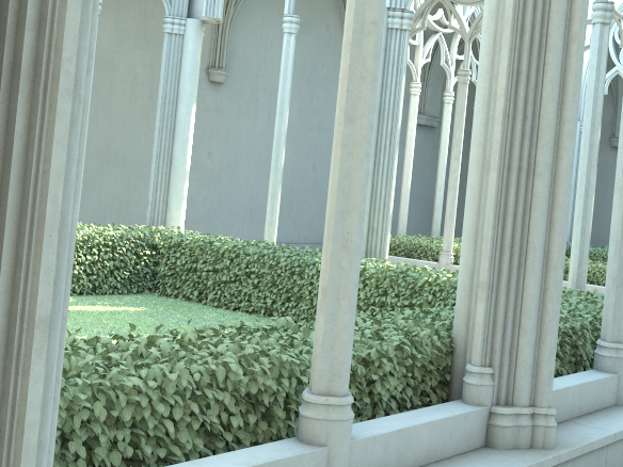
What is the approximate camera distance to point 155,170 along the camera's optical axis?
14336 millimetres

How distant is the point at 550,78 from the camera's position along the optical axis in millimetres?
5334

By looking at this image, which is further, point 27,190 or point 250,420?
point 250,420

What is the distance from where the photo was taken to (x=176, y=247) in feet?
42.0

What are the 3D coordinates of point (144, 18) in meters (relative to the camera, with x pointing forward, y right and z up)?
(19.06, -3.33, 4.31)

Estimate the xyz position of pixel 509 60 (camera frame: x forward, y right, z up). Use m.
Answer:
(5.30, 1.13, 0.99)

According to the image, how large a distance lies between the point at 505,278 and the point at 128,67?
1478 centimetres

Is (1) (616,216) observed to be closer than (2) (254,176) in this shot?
Yes

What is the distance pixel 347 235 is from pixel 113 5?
1539 cm

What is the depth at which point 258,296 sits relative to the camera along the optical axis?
39.3 ft

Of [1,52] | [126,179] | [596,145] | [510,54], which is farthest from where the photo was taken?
[126,179]

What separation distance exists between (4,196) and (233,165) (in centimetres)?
1867

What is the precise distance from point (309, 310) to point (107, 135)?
8954 mm

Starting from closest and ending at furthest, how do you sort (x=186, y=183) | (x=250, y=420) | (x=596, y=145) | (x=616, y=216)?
(x=250, y=420) < (x=616, y=216) < (x=596, y=145) < (x=186, y=183)

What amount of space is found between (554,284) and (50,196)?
3.43 meters

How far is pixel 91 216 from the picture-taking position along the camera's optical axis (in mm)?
18664

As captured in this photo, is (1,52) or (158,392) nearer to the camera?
(1,52)

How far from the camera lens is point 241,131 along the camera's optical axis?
2144 cm

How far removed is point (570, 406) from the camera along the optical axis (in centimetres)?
622

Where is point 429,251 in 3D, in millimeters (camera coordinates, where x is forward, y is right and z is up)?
(17362, 2173, -325)

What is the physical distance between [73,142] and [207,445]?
6.61 feet

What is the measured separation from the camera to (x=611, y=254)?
22.6ft

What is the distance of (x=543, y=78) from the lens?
5.35 metres
